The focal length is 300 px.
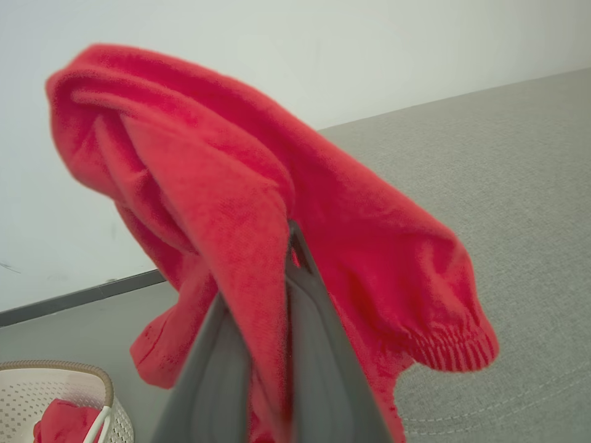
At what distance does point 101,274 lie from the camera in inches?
27.87

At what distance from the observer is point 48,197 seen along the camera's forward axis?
557mm

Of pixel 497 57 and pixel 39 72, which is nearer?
pixel 39 72

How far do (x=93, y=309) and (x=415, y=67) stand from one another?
2.944 ft

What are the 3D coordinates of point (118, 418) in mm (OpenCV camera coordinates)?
(-251, 281, 400)

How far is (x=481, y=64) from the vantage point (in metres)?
0.670

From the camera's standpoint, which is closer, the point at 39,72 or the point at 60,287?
the point at 39,72

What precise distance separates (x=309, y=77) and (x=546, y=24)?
50.7 cm

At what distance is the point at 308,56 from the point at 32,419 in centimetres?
83.7

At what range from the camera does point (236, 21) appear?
48.9 centimetres

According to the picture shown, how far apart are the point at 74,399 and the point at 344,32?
80.1cm

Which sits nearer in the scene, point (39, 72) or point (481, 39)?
point (39, 72)

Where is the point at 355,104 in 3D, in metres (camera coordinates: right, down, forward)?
(0.122, -0.241, 0.642)

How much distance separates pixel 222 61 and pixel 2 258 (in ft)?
2.152

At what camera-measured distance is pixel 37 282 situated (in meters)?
0.663

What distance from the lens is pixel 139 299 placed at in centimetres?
69.7

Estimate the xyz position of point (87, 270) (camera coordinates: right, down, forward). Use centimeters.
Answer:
(-51.2, 12.1, 68.8)

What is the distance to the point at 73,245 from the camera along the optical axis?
0.638 metres

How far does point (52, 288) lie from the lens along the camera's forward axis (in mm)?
686

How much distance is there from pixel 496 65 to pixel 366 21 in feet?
1.069

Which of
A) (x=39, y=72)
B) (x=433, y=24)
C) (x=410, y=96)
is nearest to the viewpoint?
(x=39, y=72)

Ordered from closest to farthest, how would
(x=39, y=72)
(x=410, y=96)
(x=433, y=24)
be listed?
(x=39, y=72), (x=433, y=24), (x=410, y=96)

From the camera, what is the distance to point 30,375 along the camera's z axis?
45.4cm
